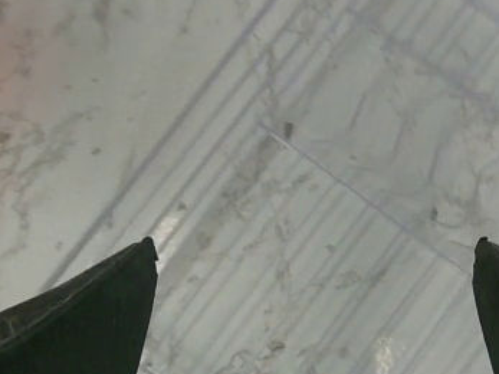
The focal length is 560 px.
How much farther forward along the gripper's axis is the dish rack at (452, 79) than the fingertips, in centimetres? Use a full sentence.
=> Only counting the approach direction, the dish rack at (452, 79) is forward of the fingertip plane by 25.9 centimetres.
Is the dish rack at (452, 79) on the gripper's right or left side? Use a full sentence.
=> Relative to the end effector, the dish rack at (452, 79) falls on the right.
